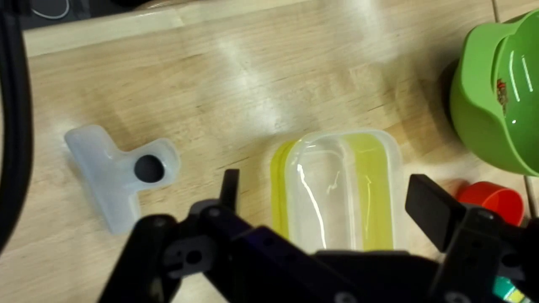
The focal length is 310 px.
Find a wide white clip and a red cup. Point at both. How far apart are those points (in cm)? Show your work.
Wide white clip: pixel (101, 172), depth: about 23.0 cm
Red cup: pixel (492, 201), depth: about 40.1 cm
Difference across the image: about 41.8 cm
Depth difference = 40.1 - 23.0 = 17.1 cm
Distance = sqrt(difference across the image^2 + depth difference^2) = sqrt(41.8^2 + 17.1^2) = 45.2 cm
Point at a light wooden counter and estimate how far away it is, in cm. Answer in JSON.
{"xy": [252, 84], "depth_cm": 29.9}
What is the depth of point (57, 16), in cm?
24.1
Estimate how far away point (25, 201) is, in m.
0.234
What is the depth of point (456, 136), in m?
0.408
